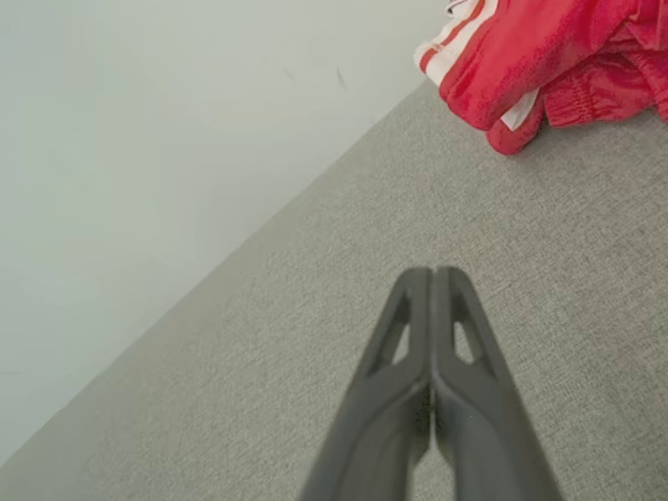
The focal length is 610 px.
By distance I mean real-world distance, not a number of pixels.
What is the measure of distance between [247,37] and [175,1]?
0.063 m

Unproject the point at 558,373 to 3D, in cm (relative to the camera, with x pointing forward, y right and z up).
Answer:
(19.2, 7.3, -4.1)

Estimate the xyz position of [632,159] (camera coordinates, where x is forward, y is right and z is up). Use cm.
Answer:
(21.2, 11.2, 3.4)

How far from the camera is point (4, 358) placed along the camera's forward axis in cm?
79.6

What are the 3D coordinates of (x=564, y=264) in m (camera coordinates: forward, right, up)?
(0.211, 0.084, -0.006)

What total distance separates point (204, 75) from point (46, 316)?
0.356m

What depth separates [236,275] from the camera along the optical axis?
0.441 meters

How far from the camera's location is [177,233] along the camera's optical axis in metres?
0.682

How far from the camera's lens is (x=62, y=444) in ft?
1.720

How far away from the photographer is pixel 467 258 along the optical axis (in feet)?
0.829

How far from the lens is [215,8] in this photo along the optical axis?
53.9cm

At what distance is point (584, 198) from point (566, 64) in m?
0.051

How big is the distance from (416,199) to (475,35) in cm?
10.1

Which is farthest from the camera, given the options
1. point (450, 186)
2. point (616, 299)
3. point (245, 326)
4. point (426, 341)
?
point (245, 326)

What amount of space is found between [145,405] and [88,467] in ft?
0.198

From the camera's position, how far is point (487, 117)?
219 mm

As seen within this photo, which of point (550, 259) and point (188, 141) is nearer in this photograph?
point (550, 259)

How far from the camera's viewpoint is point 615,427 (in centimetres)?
16.8

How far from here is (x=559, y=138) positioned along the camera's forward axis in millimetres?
249

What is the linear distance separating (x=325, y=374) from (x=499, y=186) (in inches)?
4.56

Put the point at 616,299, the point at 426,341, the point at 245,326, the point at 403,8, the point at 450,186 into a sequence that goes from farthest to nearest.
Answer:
the point at 403,8 → the point at 245,326 → the point at 450,186 → the point at 616,299 → the point at 426,341

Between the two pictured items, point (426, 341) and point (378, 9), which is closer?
point (426, 341)

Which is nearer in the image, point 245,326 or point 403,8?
point 245,326
